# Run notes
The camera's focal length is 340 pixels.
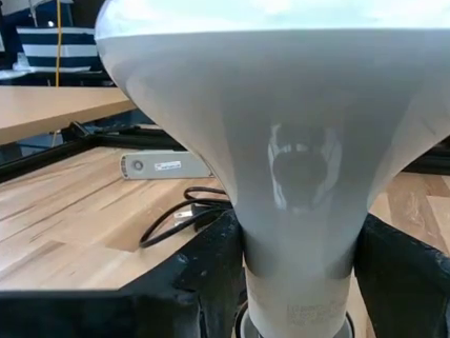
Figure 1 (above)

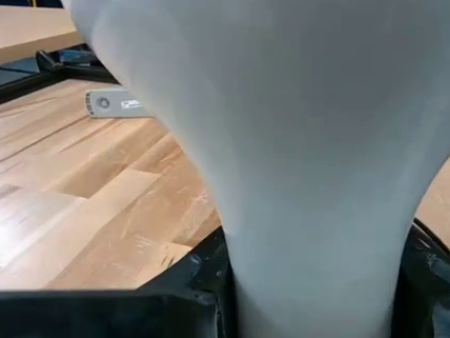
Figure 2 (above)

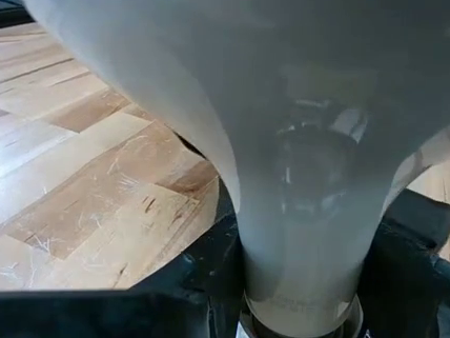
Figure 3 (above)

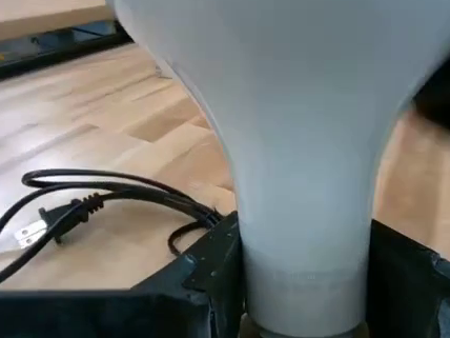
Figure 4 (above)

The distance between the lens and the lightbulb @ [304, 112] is 6 cm.
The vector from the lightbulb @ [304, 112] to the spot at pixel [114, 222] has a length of 23 cm.
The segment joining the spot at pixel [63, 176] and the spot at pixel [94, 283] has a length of 12 cm.
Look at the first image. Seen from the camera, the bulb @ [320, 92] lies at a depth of 6 cm.
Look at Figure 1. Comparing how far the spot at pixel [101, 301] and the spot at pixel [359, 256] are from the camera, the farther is the spot at pixel [359, 256].
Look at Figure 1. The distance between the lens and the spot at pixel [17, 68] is 203 cm.
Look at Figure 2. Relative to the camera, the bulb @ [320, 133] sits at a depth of 5 cm.
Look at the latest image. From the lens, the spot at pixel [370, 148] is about 6 cm away.
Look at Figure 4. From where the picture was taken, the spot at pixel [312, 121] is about 6 cm away.
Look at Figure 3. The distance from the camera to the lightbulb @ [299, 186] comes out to 7 cm.
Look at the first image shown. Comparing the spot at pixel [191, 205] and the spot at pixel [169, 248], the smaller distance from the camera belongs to the spot at pixel [169, 248].
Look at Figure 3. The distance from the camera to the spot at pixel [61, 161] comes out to 30 cm.
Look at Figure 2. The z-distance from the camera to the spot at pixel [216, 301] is 6 cm.
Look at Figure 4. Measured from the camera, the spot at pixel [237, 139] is 7 cm away.
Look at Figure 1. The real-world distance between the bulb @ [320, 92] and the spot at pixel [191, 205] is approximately 30 cm.
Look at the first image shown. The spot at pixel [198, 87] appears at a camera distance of 6 cm.
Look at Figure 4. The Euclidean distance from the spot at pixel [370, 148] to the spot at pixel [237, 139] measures 3 cm.
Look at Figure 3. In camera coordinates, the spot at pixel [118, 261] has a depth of 22 cm.
